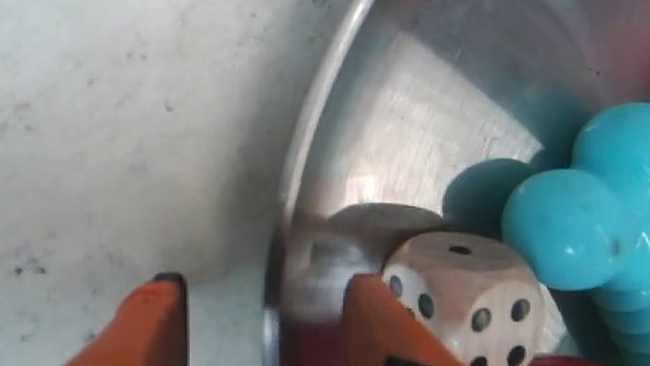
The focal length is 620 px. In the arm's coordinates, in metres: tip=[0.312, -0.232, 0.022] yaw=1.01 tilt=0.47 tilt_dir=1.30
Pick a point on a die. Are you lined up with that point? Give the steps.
Die: at (467, 301)
Spot straight below the gripper: (227, 274)
Error right in the image ≈ 0.041 m
Error up in the image ≈ -0.001 m
Image right, in the arm's axes = (cos(yaw), sin(yaw)) = (cos(1.01), sin(1.01)) = (0.532, 0.847)
Image up, in the arm's axes = (-sin(yaw), cos(yaw)) = (-0.847, 0.532)
Move = error right × image right + error up × image up = 0.041 × (0.532, 0.847) + (-0.001) × (-0.847, 0.532) = (0.023, 0.034) m
New position = tip + move = (0.312, -0.232) + (0.023, 0.034) = (0.335, -0.198) m
Distance to move = √(0.023² + 0.034²) = 0.041 m
Lined up (within 0.02 m)? 0.041 ≥ 0.02, so no
